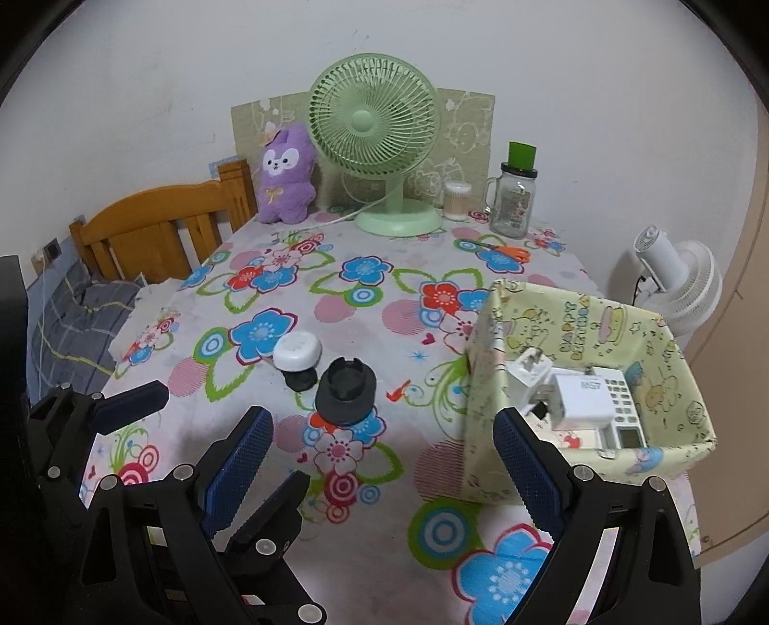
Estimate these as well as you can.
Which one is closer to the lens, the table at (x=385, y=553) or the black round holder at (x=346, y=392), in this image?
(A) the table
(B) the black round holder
A
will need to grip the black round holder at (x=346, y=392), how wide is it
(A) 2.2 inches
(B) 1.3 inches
A
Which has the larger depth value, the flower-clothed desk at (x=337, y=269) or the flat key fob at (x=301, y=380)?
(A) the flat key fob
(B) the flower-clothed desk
B
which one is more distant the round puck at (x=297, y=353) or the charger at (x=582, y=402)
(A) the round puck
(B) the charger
A
